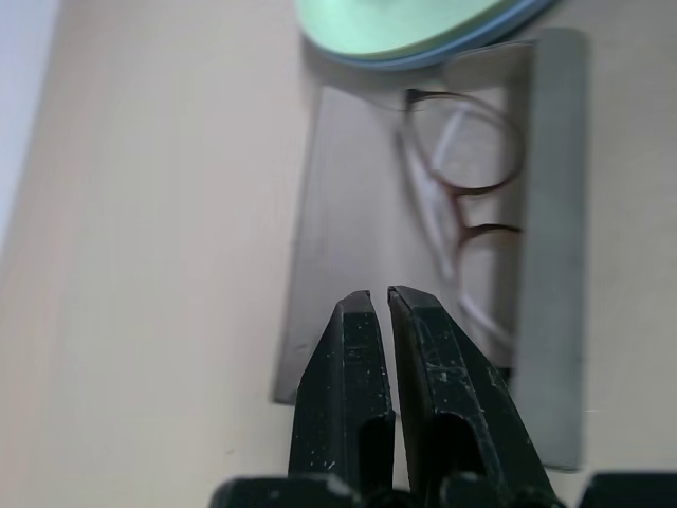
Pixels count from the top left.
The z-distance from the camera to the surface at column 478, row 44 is 18.7 cm.
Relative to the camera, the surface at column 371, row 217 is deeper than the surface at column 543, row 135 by 3.9 cm.
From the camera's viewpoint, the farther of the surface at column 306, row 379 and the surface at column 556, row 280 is the surface at column 556, row 280.
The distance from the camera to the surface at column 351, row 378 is 6.7 cm.
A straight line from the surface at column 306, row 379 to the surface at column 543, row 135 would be 13.0 cm long.
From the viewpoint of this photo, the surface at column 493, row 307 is 16.1 cm away.
